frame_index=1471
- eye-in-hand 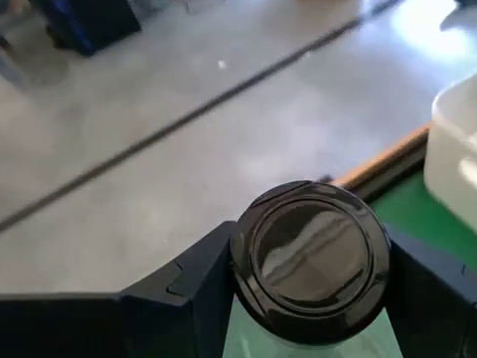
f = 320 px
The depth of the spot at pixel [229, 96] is 1.88 m.
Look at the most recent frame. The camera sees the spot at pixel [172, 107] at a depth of 1.95 m.
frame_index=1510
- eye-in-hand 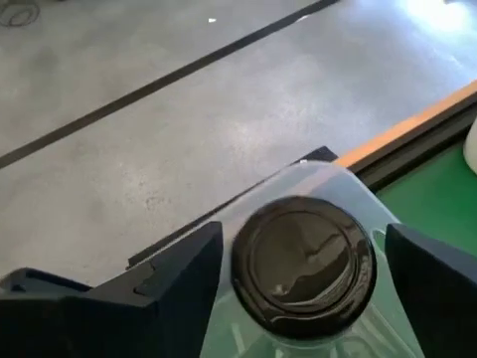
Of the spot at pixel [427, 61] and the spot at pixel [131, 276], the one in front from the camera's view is the spot at pixel [131, 276].
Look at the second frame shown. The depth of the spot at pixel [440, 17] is 1.61 m.
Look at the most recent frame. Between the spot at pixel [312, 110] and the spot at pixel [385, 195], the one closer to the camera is the spot at pixel [385, 195].
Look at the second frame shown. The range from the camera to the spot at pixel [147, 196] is 1.38 m.
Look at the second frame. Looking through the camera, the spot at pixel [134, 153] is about 1.51 m away.
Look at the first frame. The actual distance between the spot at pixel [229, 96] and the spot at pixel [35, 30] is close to 2.20 m.
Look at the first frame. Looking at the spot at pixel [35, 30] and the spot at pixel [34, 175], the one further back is the spot at pixel [35, 30].
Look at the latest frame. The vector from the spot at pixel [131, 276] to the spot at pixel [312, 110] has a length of 1.46 m.
